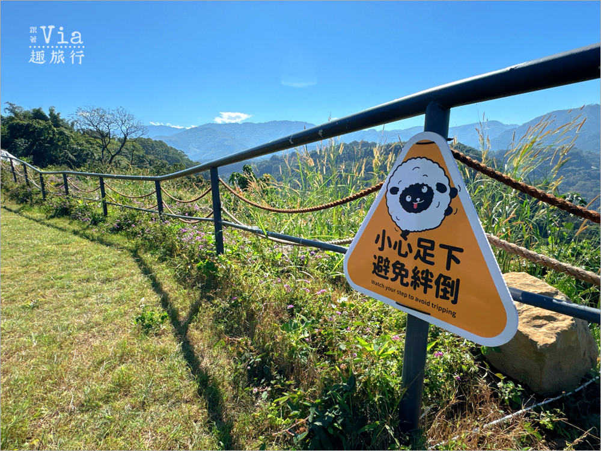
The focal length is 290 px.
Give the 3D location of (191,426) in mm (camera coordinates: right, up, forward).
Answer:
(-478, -882, 1279)

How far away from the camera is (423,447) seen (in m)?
1.07

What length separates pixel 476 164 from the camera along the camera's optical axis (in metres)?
0.90

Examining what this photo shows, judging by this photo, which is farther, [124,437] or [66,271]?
[66,271]

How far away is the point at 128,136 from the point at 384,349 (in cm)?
4590

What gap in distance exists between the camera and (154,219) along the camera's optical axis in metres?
4.09

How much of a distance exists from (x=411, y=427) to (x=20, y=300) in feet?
10.2

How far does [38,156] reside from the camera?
31875 millimetres

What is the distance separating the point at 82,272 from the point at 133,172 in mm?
7092

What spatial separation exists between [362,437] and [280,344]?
2.06 feet

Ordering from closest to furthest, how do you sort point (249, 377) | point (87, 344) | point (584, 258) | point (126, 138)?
point (249, 377), point (87, 344), point (584, 258), point (126, 138)

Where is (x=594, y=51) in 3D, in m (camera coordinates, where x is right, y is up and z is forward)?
(0.64, 0.38, 0.63)

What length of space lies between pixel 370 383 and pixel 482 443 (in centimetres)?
46

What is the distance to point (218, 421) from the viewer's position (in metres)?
1.29

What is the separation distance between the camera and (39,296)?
2523mm

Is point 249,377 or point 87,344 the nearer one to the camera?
point 249,377

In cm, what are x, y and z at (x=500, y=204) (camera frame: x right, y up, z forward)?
(181, 19, 265)

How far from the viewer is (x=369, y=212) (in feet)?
3.28

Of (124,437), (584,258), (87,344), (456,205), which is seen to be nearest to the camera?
(456,205)

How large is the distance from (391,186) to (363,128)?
0.39 meters

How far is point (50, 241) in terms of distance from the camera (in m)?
4.11

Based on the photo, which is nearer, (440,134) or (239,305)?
(440,134)

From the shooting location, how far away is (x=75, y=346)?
1.85 meters
